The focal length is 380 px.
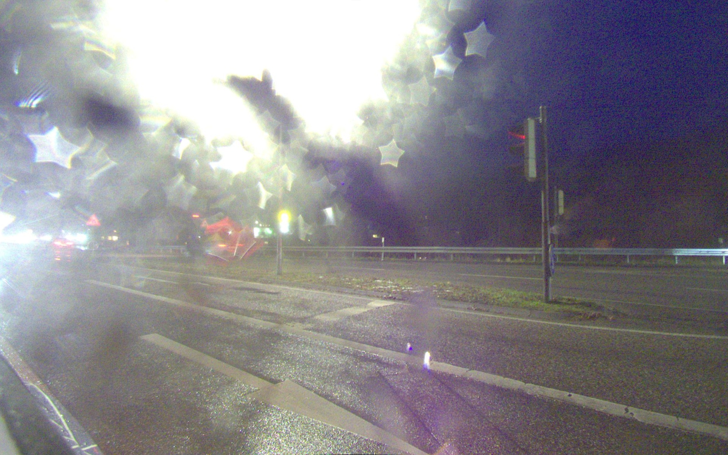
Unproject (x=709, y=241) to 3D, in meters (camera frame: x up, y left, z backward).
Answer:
(-0.78, -18.25, -19.63)

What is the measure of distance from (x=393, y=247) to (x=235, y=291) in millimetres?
16633

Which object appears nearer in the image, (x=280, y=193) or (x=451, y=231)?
(x=280, y=193)

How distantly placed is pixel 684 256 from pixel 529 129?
1838 cm

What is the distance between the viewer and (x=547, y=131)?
714cm

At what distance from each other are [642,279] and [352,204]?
44882 mm

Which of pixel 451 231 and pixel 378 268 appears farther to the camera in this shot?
pixel 451 231

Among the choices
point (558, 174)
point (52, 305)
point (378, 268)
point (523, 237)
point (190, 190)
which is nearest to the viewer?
point (558, 174)

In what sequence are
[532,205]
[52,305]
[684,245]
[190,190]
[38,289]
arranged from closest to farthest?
1. [52,305]
2. [38,289]
3. [684,245]
4. [190,190]
5. [532,205]

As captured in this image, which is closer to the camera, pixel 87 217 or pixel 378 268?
pixel 378 268

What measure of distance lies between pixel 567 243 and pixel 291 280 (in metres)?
16.2

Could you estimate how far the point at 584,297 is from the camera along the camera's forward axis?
23.6ft

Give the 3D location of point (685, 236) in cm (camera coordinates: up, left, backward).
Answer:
(-56, -1815, -2098)

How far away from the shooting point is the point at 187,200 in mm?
31498

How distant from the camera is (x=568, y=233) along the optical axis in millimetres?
22824

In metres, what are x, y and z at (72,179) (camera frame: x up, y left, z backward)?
(3.00, 18.90, -24.98)

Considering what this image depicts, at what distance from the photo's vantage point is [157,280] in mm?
12407

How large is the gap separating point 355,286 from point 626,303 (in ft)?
18.3

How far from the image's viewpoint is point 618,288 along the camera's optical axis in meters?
9.11

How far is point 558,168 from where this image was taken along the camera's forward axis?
22.9ft

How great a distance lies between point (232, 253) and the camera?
2286 centimetres

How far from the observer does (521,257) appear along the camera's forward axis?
20.7 meters

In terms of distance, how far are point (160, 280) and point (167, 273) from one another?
237 cm
